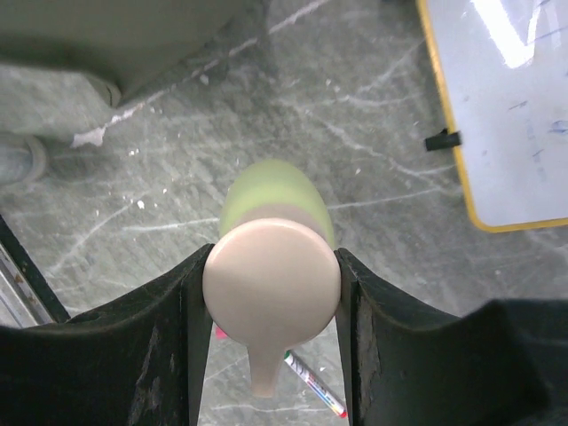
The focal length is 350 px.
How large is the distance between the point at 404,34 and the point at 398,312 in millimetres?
336

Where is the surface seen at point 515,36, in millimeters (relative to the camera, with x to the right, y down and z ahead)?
(184, -143, 283)

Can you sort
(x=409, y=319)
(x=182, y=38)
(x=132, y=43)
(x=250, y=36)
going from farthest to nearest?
(x=250, y=36) > (x=182, y=38) > (x=132, y=43) > (x=409, y=319)

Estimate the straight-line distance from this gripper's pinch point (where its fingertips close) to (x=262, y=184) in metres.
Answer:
0.044

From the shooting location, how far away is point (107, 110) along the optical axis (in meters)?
0.344

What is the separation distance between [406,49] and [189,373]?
1.140ft

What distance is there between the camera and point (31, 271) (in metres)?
0.387

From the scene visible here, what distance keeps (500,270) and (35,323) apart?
428 millimetres

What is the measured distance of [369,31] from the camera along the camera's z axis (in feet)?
1.107

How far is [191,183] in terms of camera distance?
14.04 inches

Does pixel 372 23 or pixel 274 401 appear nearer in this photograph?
pixel 372 23

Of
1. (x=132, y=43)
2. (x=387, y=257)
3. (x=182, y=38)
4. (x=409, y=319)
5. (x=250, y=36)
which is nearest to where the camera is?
(x=409, y=319)

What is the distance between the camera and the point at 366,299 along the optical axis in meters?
0.095

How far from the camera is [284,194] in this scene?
0.529ft

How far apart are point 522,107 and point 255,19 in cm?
25.5

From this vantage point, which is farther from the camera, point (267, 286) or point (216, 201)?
point (216, 201)

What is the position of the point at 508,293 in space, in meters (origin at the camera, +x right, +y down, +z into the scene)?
(0.240, 0.091, 0.382)

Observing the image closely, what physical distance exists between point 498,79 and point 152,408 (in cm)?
34.3

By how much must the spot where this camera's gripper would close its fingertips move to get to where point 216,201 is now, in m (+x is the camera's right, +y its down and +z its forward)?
(-0.074, -0.026, 0.210)

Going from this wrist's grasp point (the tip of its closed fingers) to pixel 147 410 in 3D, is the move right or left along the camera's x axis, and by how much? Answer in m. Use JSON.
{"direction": "left", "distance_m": 0.028}

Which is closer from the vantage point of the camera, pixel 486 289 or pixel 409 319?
pixel 409 319

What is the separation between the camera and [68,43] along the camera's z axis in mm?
228

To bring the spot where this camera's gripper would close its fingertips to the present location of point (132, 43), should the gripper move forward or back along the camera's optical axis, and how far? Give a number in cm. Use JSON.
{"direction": "forward", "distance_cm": 11.2}

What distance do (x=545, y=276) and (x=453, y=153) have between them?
0.175m

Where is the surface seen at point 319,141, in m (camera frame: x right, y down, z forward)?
(0.029, -0.070, 0.353)

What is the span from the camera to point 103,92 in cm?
33.8

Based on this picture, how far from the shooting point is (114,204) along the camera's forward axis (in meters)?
0.358
